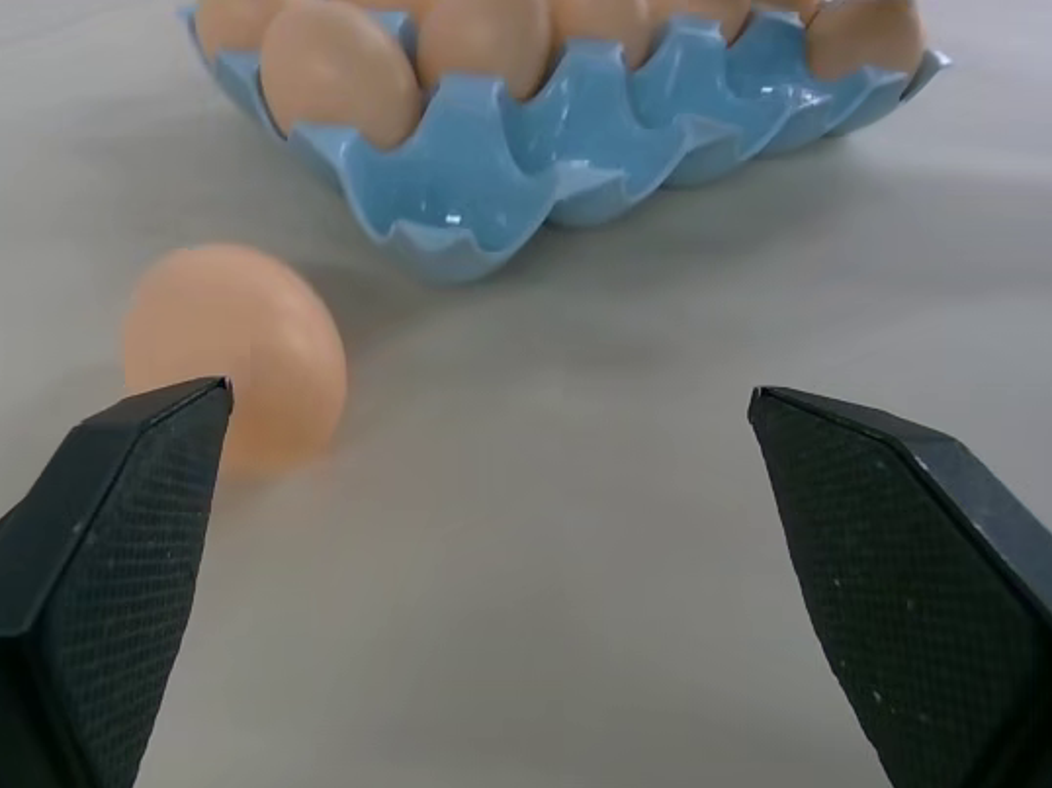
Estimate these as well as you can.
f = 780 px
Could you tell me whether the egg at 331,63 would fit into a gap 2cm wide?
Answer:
No.
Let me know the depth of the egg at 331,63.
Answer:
About 0.197m.
